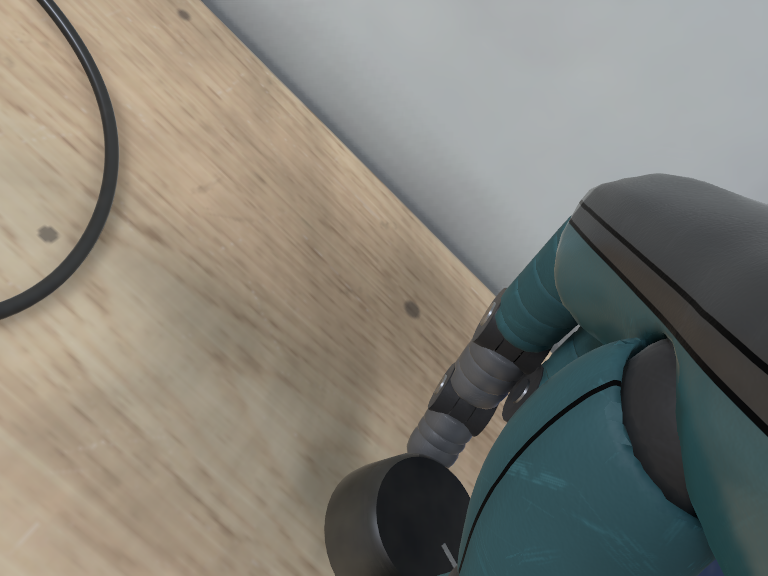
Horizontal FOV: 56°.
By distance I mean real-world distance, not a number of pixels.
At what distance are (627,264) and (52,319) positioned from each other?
17.4 cm

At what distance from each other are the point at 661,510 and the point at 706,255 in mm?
31

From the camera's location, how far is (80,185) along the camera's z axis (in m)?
0.24

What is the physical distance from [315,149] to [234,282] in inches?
3.52

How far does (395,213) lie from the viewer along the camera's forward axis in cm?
33.7

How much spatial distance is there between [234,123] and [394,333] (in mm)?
109

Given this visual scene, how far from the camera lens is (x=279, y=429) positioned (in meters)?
0.24

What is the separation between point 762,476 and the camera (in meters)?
0.06

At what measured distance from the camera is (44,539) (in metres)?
0.19

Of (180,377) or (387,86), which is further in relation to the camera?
(387,86)

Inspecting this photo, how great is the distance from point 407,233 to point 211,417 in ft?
0.46

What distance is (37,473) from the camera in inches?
7.60

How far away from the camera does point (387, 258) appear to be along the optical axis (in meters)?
0.32

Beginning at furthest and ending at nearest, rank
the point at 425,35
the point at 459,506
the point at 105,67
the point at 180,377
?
the point at 425,35
the point at 105,67
the point at 180,377
the point at 459,506

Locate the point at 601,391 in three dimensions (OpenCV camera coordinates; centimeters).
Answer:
(2.6, 1.3, 8.8)

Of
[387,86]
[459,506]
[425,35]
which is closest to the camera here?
[459,506]

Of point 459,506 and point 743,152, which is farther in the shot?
point 743,152

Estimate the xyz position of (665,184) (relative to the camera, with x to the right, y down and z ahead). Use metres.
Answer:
(0.046, -0.017, 0.119)

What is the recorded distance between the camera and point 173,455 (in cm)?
21.8

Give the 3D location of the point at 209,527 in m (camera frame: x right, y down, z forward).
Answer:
(-0.051, 0.071, 0.214)

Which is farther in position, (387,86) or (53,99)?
(387,86)

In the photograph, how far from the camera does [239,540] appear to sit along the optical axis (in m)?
0.22

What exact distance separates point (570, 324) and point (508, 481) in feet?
0.22
